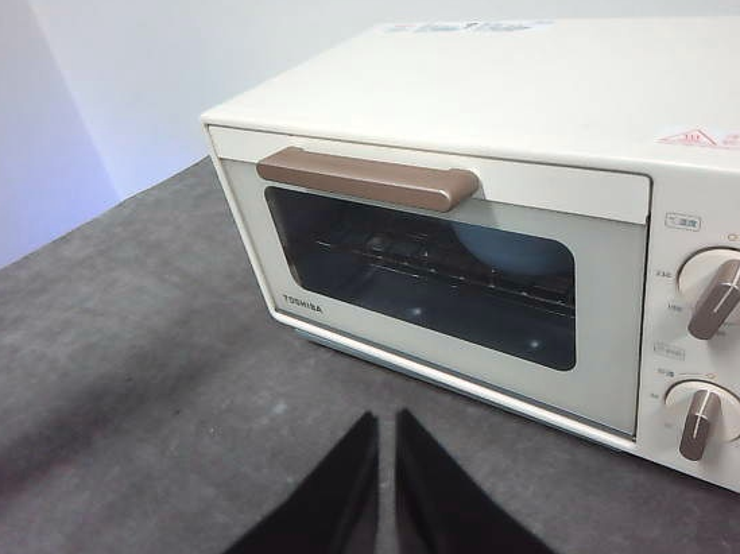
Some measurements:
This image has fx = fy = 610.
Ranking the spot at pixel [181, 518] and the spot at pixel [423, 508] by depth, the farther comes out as the spot at pixel [181, 518].
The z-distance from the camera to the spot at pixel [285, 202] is 419 mm.
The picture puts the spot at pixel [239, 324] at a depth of 553 mm.
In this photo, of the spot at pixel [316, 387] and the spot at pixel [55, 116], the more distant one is the spot at pixel [55, 116].
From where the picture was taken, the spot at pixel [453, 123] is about 313 mm away.
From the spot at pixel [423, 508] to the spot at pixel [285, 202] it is 352 mm.
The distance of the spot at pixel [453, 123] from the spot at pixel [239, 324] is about 314 mm.
